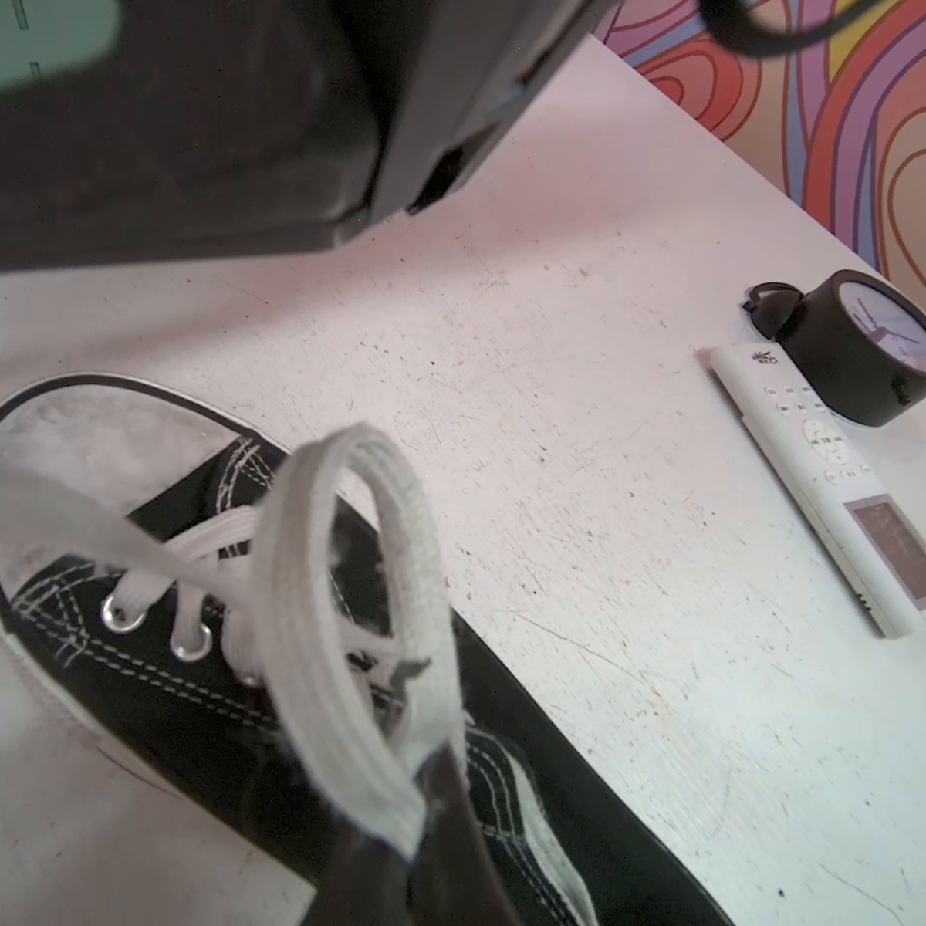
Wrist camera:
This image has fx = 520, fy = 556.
For alignment with the white remote @ (833, 489), the direction of travel is right.
Lining my fingers up with the black clock @ (865, 353) takes a sideways move of 25.6cm right.
The along-axis distance from the fingertips to the white remote @ (833, 489) works out to 15.2cm.
